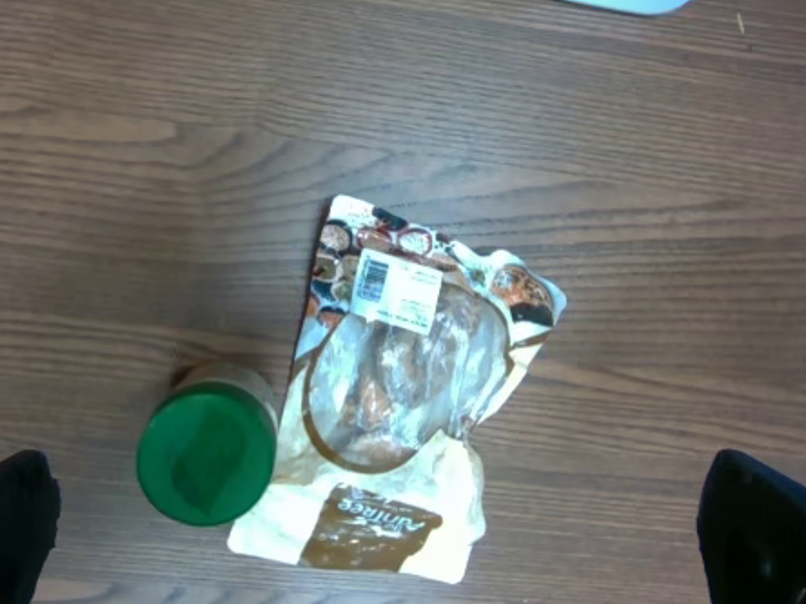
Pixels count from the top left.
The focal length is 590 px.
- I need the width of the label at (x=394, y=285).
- About 4.8 cm.
